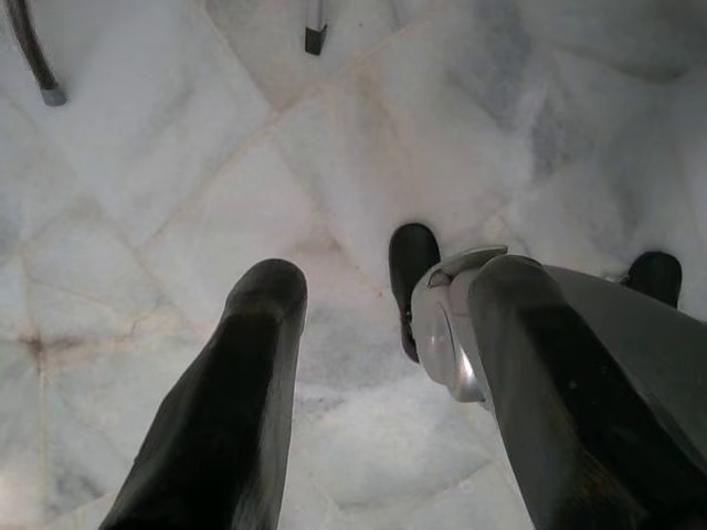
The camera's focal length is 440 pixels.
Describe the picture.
Two dark gripper fingers point over a pale, veined stone floor, with a rounded silver-grey object and dark-tipped feet or legs nearby.
what is distance of the spot at (372, 258) to the camera
A rough figure will do.
60 cm
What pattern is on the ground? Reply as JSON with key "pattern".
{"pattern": "grey and brownish marble veining"}
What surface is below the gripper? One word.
Floor
